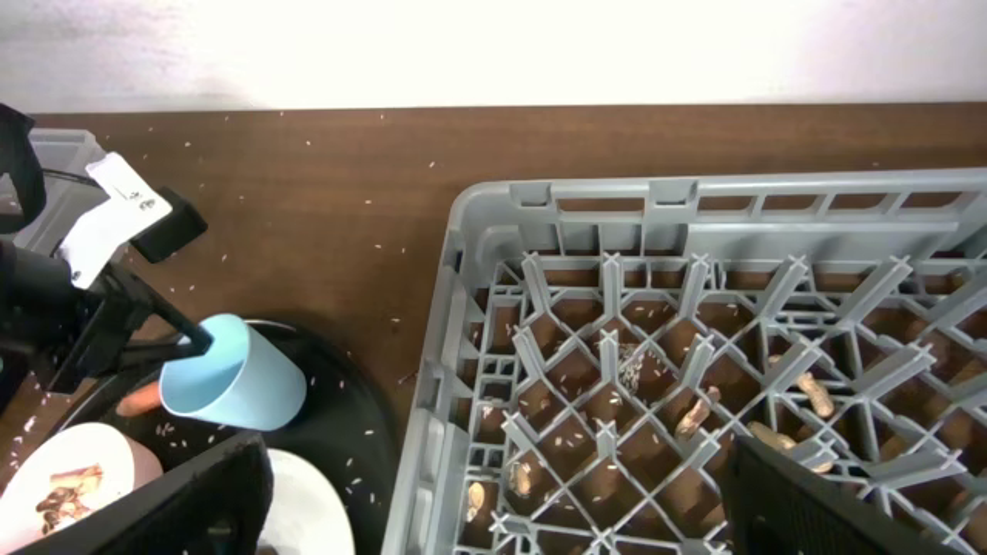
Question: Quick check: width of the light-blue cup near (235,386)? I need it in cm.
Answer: 8.3 cm

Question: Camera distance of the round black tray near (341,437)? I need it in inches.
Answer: 15.6 in

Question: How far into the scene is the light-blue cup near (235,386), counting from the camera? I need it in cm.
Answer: 34.8 cm

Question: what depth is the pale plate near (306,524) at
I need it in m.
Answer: 0.369 m

